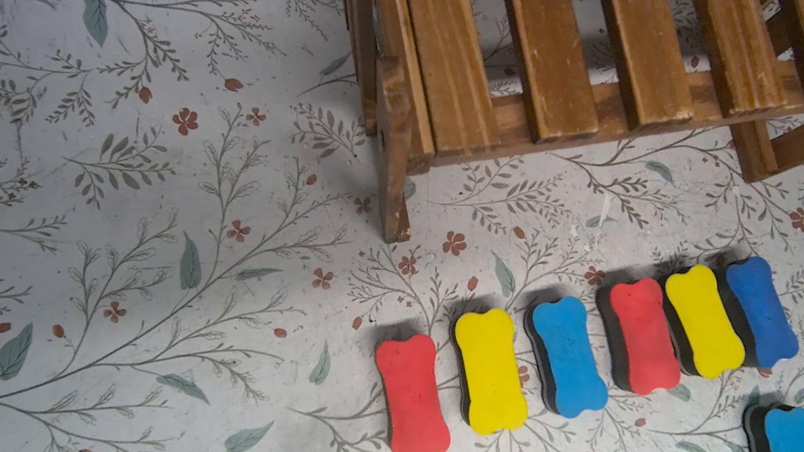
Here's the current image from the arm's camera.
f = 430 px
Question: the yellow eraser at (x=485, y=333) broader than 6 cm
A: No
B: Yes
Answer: A

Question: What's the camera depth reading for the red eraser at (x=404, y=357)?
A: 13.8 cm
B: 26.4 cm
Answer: B

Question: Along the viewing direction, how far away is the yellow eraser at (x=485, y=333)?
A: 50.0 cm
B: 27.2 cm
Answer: B

